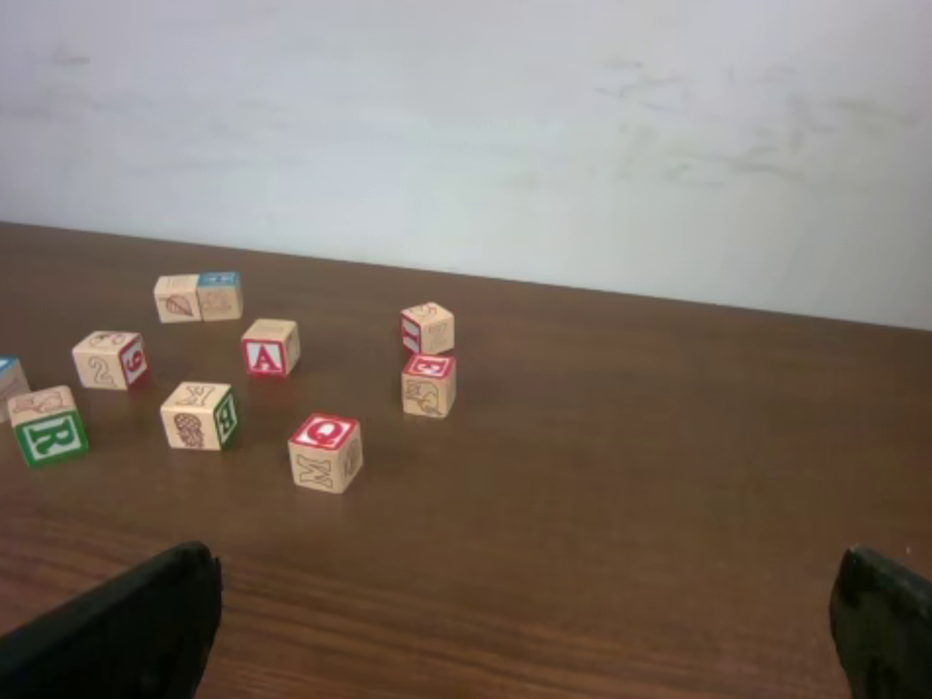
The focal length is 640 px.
With fingertips that can travel 7 inches in a straight line, would the gripper manage to reach the green-edged block at (51, 437)?

No.

If the camera stays put, does the light-wood block at (326, 443) need to go right or left to end up horizontally centred?

Right.

The brown drawing at (186, 421) needs to end up where the green-edged block at (51, 437) is; how far left/right, up/down and forward/back should it go by the camera's axes?

Left 2.8 inches / down 0.3 inches / back 0.5 inches.

